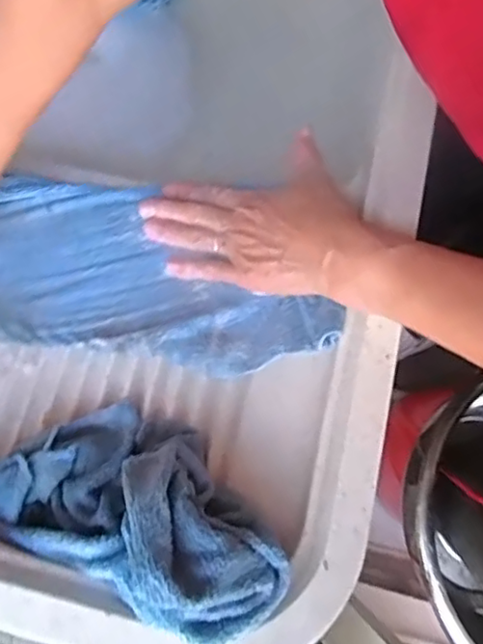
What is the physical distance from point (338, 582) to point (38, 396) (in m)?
0.242

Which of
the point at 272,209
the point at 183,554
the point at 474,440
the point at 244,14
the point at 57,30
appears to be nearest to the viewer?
the point at 57,30

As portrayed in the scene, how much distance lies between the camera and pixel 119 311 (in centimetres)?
46.6

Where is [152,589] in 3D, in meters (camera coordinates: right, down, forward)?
(-0.049, 0.143, 0.358)

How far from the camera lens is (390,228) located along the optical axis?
441mm

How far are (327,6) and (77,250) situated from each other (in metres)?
0.335

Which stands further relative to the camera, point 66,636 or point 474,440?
point 474,440

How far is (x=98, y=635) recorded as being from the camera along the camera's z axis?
1.281 feet

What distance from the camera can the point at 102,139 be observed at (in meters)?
0.591

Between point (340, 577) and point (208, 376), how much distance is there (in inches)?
5.92

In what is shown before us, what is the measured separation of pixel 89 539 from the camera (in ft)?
1.276

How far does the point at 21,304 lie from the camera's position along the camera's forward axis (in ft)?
1.560

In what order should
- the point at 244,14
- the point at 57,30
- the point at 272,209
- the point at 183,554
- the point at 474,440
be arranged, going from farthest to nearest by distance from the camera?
1. the point at 474,440
2. the point at 244,14
3. the point at 272,209
4. the point at 183,554
5. the point at 57,30

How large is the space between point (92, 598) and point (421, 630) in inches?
33.87

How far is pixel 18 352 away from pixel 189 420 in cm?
14.5

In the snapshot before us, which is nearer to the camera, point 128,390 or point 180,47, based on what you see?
point 128,390

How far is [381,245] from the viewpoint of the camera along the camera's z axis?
15.39 inches

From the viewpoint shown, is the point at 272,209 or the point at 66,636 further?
the point at 272,209

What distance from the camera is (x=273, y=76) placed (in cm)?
59.3

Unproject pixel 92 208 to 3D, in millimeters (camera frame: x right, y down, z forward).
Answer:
(-123, -95, 492)

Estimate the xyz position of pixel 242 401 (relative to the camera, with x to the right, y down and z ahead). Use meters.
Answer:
(0.000, 0.054, 0.452)

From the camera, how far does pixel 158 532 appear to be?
0.372 meters

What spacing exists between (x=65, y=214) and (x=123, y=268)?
0.072m
